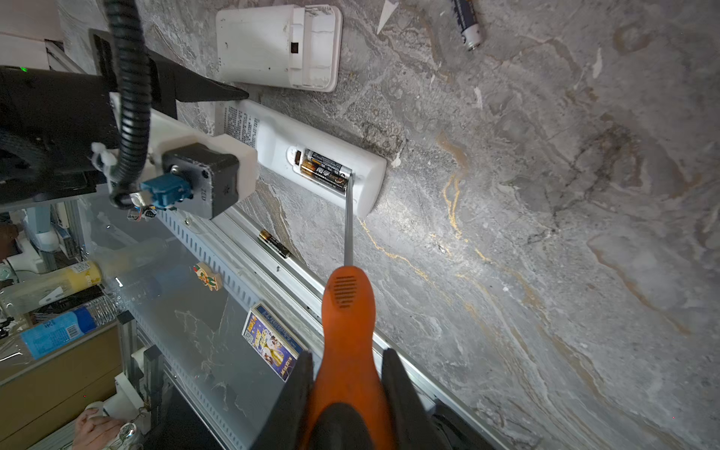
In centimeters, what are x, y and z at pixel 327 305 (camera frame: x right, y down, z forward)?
(-0.6, 2.8, 9.0)

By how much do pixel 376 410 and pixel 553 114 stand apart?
17.3cm

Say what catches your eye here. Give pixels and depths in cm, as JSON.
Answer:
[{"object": "metal rail", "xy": [288, 268], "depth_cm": 30.0}]

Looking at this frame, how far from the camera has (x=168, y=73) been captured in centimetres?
16.7

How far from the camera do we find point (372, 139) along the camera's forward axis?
7.96 inches

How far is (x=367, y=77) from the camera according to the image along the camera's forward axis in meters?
0.191

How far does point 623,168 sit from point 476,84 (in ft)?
0.296

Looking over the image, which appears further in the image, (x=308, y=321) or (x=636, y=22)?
(x=308, y=321)

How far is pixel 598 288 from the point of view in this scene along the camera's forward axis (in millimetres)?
156

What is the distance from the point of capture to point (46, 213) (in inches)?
26.14

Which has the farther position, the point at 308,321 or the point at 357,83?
the point at 308,321

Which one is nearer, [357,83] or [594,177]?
[594,177]

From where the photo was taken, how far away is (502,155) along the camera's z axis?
162 mm

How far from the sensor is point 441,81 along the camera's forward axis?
16.7cm

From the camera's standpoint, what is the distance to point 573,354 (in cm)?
17.3

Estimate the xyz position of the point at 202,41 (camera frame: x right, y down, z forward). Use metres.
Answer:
(-0.149, -0.178, 0.265)

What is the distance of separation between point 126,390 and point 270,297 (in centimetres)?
77.1

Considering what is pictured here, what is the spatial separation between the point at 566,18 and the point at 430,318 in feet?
0.672
